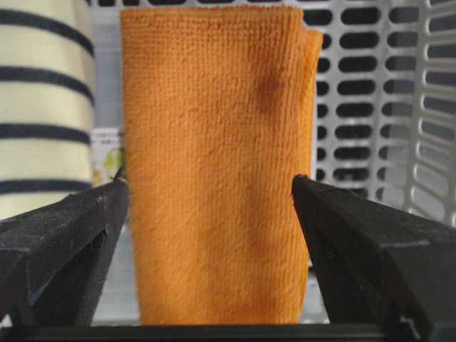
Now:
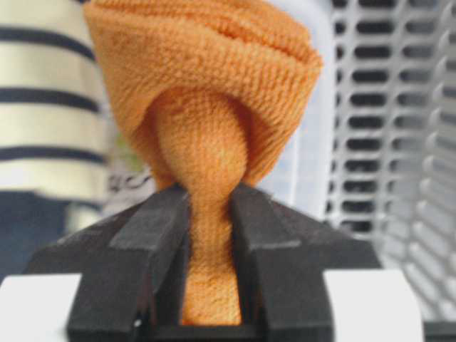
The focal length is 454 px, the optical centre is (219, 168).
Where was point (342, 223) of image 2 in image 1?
hidden
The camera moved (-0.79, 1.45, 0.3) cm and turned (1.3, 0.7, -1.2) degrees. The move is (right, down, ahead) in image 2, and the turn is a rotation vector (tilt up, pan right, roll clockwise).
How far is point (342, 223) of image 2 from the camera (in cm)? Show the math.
In image 1: hidden, so can't triangulate
Estimated depth ≈ 29.9 cm
